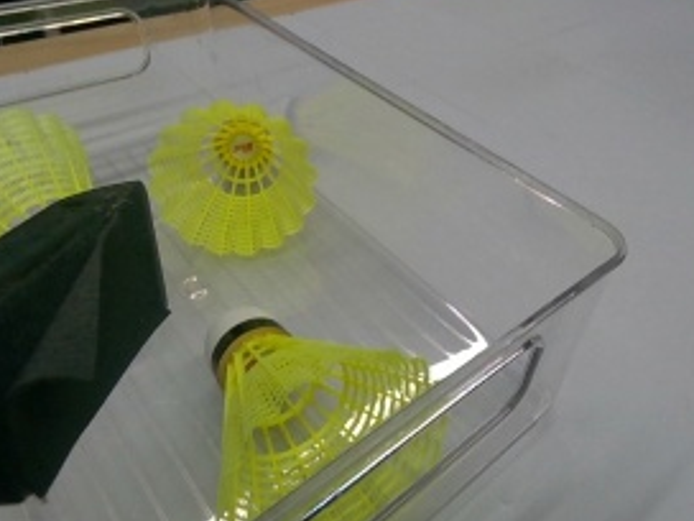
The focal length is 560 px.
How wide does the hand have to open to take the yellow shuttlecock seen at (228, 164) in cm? 6.6
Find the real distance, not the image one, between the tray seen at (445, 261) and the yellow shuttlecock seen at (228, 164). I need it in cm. 10.5
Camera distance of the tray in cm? 22.0
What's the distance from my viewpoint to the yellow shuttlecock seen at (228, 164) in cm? 24.4
